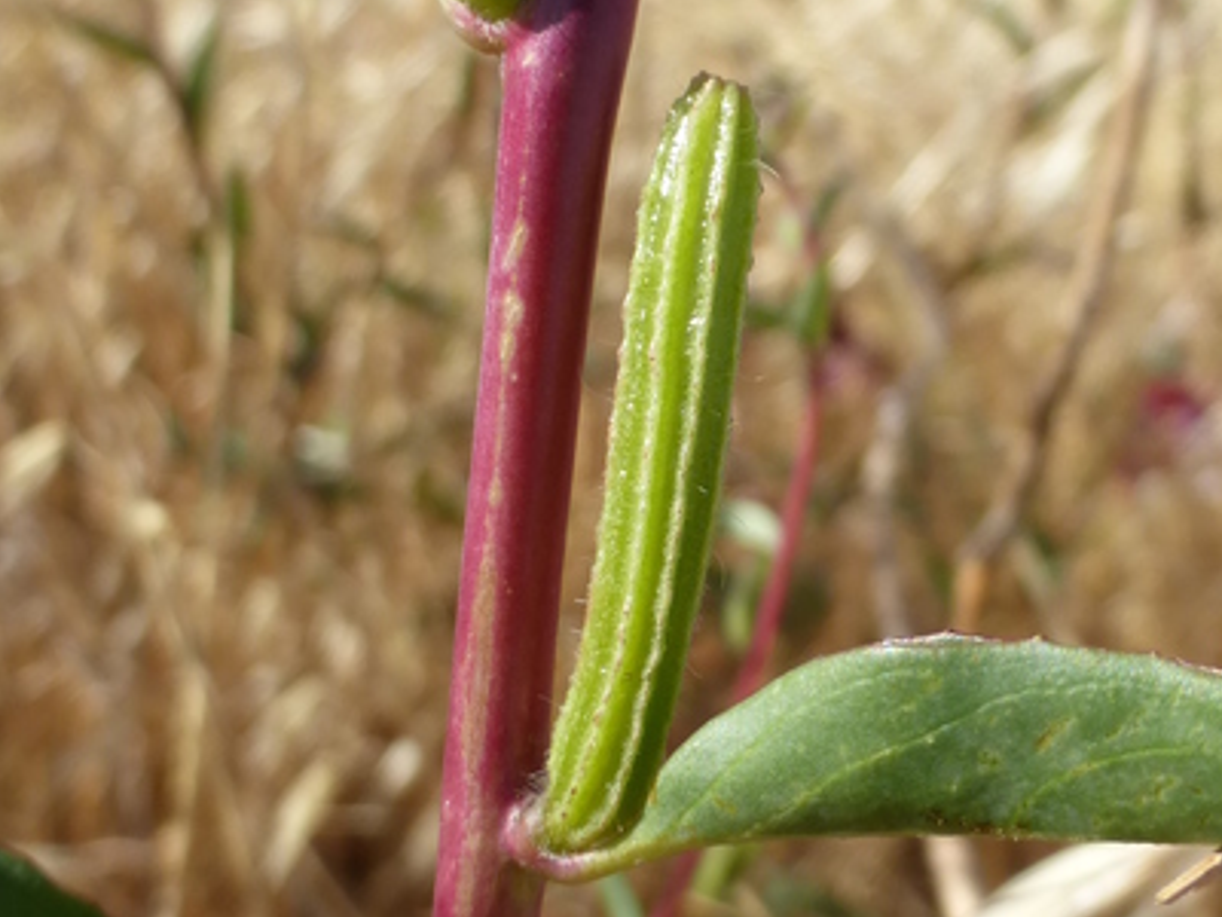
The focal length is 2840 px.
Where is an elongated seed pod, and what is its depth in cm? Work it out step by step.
Position in the image: (658, 466)
Opposite edges: (597, 845), (725, 81)
Span in pixels = sqrt((725 - 597)^2 + (845 - 81)^2) = 775 px
Actual span ≈ 2.2 cm
Distance from the camera = focal length * actual span / span in pixels = 2840 * 2.2 / 775 = 8.1 cm
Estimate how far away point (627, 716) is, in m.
0.080
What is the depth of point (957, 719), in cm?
7.7
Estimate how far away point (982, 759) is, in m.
0.076
